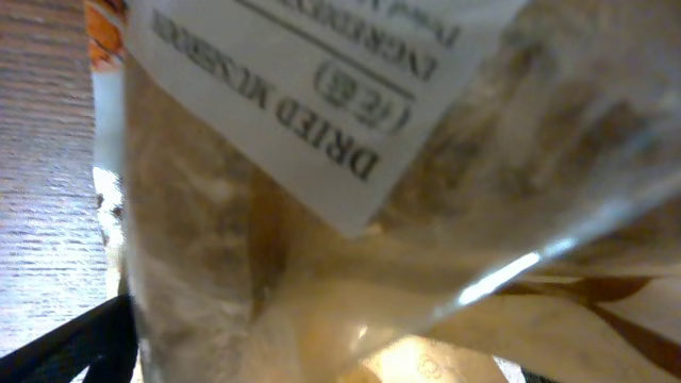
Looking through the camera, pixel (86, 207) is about 3.2 in away.
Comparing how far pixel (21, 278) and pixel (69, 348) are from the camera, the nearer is pixel (69, 348).
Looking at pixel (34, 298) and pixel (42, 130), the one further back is pixel (34, 298).
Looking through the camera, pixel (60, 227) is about 3.3 in away.
